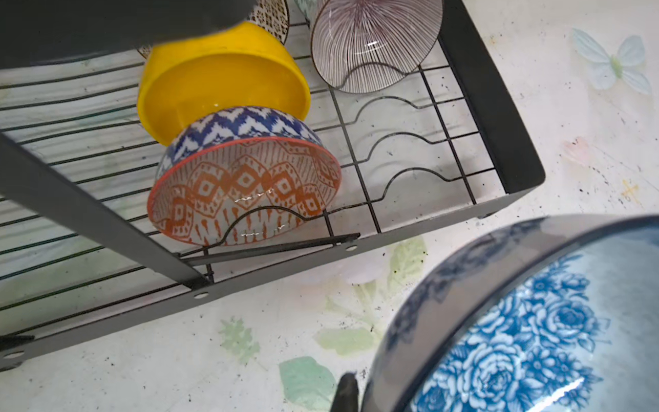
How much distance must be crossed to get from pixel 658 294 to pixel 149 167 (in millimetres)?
327

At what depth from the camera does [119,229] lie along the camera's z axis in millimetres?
119

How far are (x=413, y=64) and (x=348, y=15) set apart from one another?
0.073 m

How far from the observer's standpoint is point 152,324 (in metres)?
0.269

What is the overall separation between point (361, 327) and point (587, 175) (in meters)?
0.275

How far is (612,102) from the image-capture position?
35.8 cm

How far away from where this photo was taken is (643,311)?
9.8cm

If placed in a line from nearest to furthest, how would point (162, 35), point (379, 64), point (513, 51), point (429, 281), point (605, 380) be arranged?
point (162, 35), point (429, 281), point (605, 380), point (379, 64), point (513, 51)

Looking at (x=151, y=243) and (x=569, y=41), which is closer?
(x=151, y=243)

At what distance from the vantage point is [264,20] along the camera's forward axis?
0.888 ft

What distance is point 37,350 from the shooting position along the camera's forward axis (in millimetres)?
239

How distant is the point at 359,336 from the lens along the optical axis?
0.272 metres

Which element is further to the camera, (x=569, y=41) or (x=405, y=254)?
(x=569, y=41)

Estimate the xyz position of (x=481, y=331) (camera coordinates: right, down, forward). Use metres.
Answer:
(0.054, 0.041, 0.116)

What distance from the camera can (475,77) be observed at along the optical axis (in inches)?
11.61

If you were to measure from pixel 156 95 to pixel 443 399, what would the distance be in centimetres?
22.8

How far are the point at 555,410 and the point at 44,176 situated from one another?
0.545 feet

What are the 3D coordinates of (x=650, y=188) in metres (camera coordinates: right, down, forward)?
(0.343, -0.018, 0.328)

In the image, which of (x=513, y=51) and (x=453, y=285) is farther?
(x=513, y=51)

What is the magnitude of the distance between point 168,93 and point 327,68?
130mm

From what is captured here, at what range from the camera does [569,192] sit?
320 millimetres

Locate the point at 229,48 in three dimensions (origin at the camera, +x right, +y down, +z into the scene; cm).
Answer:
(-5.6, -8.4, 20.4)

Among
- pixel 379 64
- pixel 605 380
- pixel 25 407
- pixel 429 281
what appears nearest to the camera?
pixel 429 281
